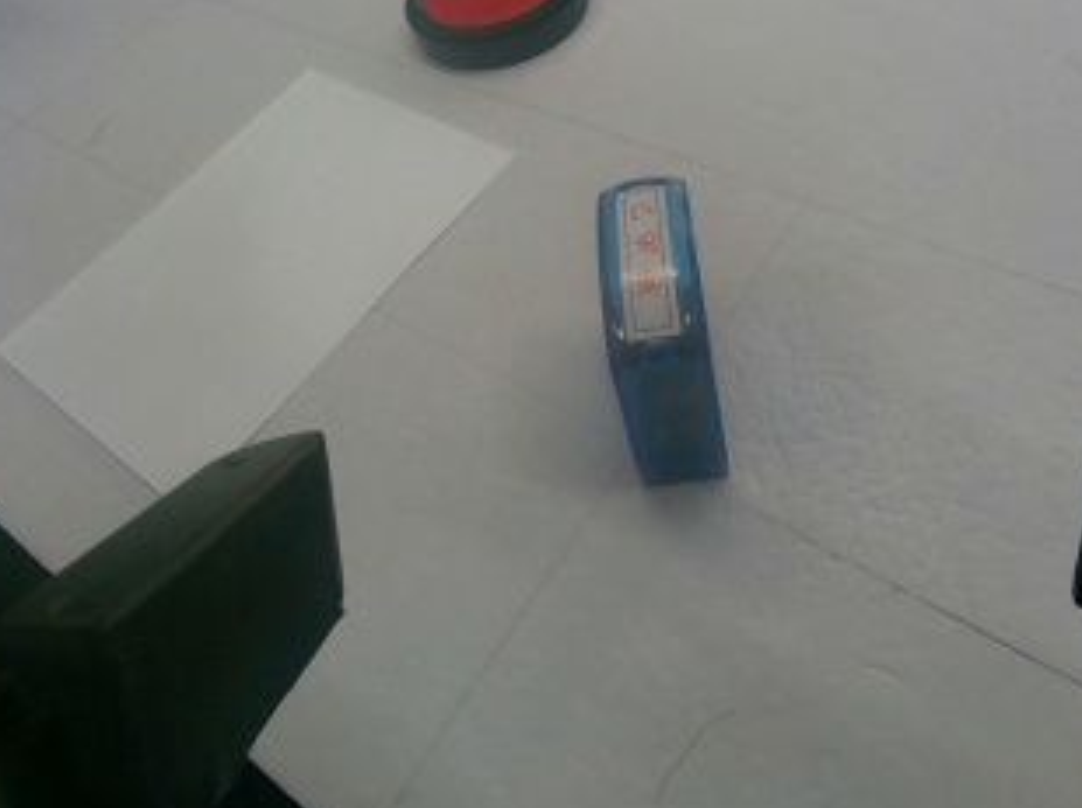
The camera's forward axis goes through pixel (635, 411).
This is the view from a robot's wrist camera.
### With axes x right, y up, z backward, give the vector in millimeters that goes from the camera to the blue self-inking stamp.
[4, 17, -140]

